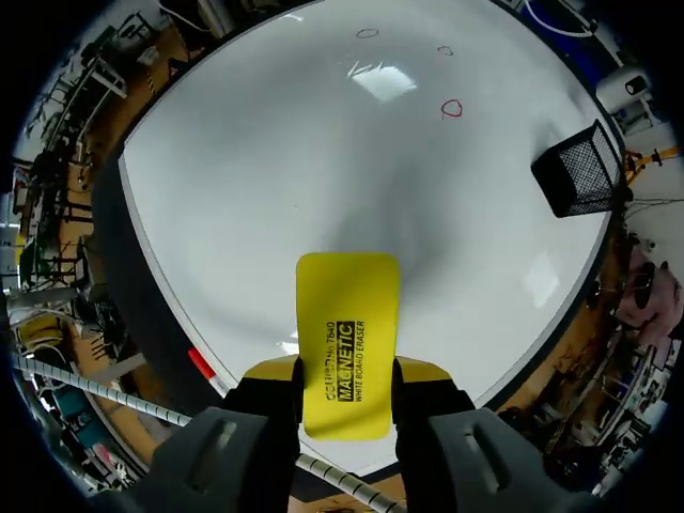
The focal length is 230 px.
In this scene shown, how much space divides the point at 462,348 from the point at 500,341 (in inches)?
1.86

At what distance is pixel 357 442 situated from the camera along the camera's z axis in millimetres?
185

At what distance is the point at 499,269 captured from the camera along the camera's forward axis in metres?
0.177

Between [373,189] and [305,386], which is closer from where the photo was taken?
[305,386]

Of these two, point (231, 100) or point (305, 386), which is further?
point (231, 100)

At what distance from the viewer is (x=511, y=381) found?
0.180 meters

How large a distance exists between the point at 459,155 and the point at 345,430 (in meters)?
0.228

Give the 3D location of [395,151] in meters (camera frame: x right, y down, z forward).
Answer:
(0.042, -0.097, 0.177)

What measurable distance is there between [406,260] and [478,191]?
0.096 m

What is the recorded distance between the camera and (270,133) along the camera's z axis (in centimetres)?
18.0

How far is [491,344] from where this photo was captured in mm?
179

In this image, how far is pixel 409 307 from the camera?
0.592 feet

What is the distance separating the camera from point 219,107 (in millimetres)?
180

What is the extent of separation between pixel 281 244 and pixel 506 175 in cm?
22.7

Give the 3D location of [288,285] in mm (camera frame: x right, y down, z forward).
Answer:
(-50, 20, 183)

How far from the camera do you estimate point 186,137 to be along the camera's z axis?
182 mm

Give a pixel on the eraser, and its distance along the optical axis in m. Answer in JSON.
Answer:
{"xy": [347, 299], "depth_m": 0.093}

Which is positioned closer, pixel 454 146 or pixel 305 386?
pixel 305 386
